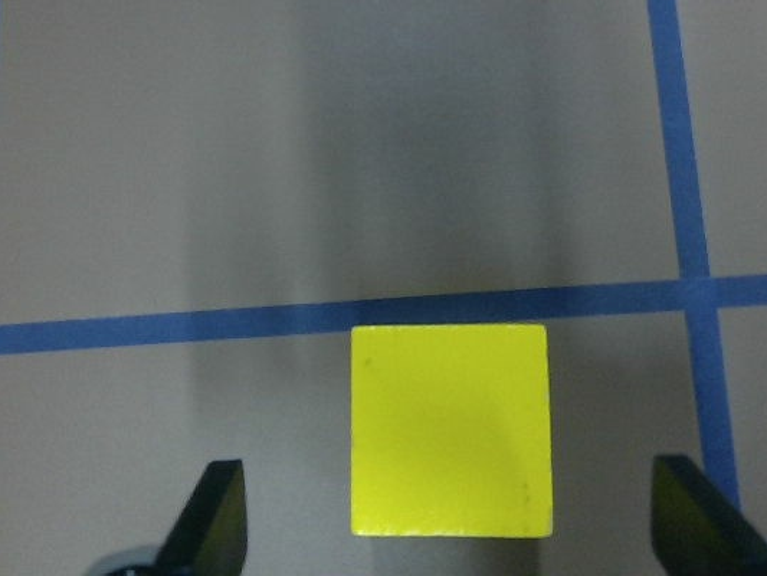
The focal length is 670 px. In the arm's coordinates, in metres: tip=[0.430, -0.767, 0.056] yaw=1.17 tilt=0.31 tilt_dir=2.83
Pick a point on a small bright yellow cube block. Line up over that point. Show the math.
Small bright yellow cube block: at (449, 429)
Spot straight below the gripper: (443, 468)
Gap right in the picture: about 0.002 m
Gap up in the picture: about 0.010 m
Picture right, in the arm's axes = (cos(yaw), sin(yaw)) = (cos(1.17), sin(1.17)) = (0.390, 0.921)
Picture up, in the arm's axes = (-sin(yaw), cos(yaw)) = (-0.921, 0.390)
Move = gap right * picture right + gap up * picture up = 0.002 * (0.390, 0.921) + 0.010 * (-0.921, 0.390) = (-0.008, 0.006) m
New position = tip + move = (0.430, -0.767) + (-0.008, 0.006) = (0.422, -0.761) m
Distance to move = sqrt((-0.008)^2 + 0.006^2) = 0.010 m
Lined up to begin with (within 0.02 m)? 0.010 < 0.02, so yes
